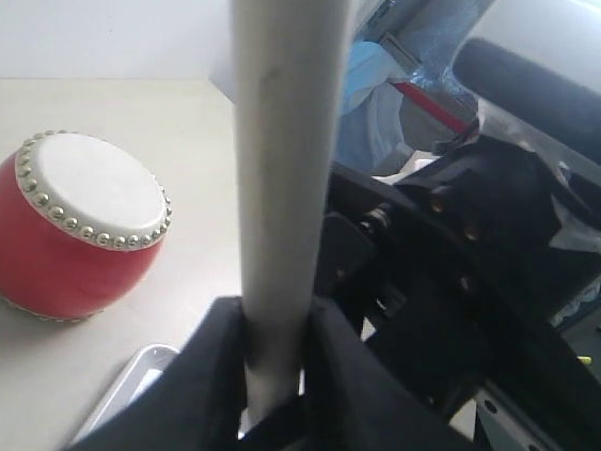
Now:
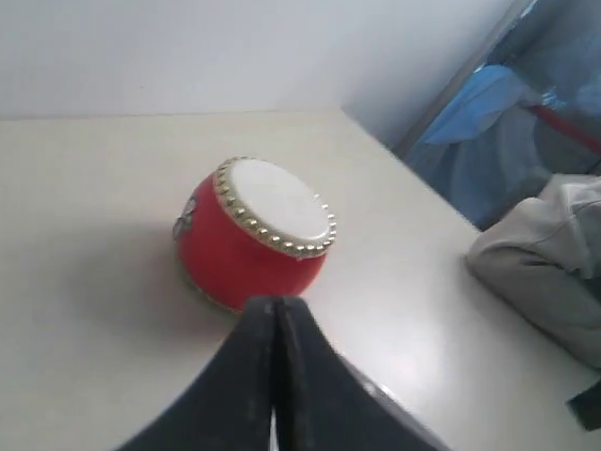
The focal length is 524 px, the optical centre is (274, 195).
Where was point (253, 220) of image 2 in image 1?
[60, 208]
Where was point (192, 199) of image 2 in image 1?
out of view
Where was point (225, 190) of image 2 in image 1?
[27, 172]
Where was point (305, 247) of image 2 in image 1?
[129, 238]
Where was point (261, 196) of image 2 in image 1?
[76, 178]
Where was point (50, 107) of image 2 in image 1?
out of view
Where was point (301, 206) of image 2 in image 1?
[130, 190]
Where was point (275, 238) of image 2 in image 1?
[89, 230]
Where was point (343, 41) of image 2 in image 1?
[204, 4]
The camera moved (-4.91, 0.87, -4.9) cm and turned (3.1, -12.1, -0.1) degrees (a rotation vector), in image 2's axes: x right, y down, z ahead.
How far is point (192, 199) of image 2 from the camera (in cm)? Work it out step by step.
Match in image 1: out of view, so can't triangulate
Estimated depth ≈ 47.1 cm
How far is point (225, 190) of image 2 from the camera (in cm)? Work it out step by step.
Match in image 1: (27, 172)
Lens distortion: small
With the camera's turn undone = (27, 172) rotated by (-3.1, 12.1, 0.1) degrees = (152, 201)
Parallax in x = 152 - 225 = -73 px
Pixels from centre = 152 - 274 = -122 px
Depth = (focal length * move right - pixels from centre * move ahead) / parallax = (524 * (-4.91) - (-122) * (-4.9)) / (-73) = (-2572.84 - 597.8) / (-73) = -3170.64 / (-73) = 43.4 cm
